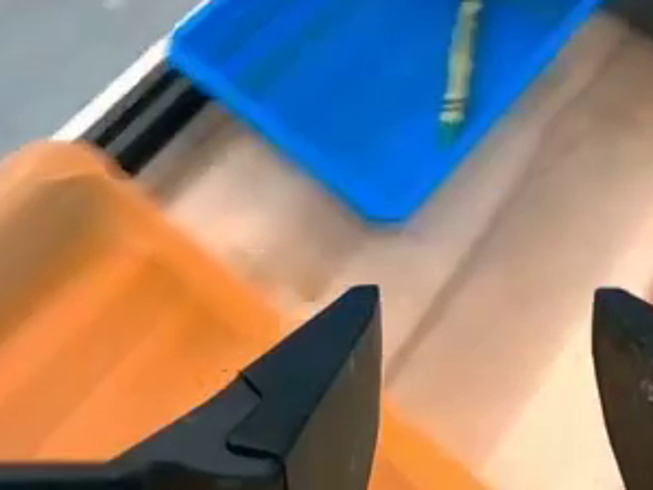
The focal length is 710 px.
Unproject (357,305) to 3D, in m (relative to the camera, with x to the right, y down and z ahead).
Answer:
(0.004, 0.008, 0.098)

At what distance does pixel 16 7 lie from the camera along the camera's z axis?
1.410m

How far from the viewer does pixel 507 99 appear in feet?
0.807

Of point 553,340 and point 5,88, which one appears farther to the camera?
point 5,88

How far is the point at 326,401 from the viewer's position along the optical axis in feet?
0.231

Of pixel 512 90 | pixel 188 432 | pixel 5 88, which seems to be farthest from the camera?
pixel 5 88

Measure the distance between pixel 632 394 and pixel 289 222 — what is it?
0.220 meters

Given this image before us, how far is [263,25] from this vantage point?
29.2cm

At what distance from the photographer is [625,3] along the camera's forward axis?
304mm

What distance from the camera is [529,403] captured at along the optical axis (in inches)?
10.30

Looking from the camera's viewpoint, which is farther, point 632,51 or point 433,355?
point 632,51

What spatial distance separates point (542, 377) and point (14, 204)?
0.637ft

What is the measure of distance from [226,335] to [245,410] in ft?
0.710

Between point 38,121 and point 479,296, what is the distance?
1198 millimetres

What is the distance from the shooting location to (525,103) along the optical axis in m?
0.306

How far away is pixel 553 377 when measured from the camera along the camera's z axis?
0.264 metres

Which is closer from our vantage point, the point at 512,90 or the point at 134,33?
the point at 512,90

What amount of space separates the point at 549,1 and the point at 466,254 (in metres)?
0.122

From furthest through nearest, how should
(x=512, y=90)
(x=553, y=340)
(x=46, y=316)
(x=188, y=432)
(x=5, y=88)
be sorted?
(x=5, y=88) → (x=46, y=316) → (x=553, y=340) → (x=512, y=90) → (x=188, y=432)

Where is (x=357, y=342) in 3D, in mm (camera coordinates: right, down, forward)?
(4, 11, 85)

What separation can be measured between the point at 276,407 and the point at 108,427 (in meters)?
0.225

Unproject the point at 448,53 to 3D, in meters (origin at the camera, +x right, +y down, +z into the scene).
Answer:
(0.056, -0.088, 0.315)

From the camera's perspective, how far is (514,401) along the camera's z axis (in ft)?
0.862
